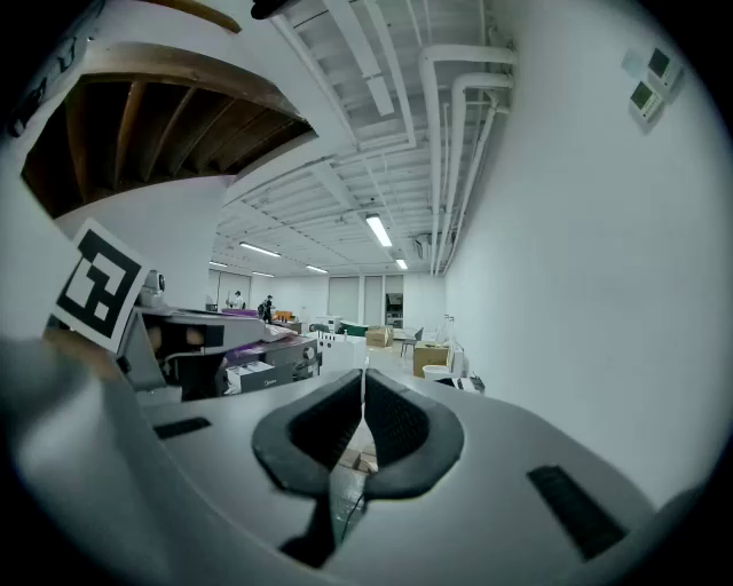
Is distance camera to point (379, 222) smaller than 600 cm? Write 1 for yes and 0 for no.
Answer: 1
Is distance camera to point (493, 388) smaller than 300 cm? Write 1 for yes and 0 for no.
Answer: 1
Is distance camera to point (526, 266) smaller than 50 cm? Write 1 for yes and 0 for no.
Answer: 0
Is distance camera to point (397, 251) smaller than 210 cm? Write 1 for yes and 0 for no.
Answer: 0
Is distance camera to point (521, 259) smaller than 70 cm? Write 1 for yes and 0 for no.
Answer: 0
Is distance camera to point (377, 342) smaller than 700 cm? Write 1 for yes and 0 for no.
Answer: 1
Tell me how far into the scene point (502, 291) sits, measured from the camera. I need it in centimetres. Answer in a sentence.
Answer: From where the picture was taken, point (502, 291) is about 125 cm away.
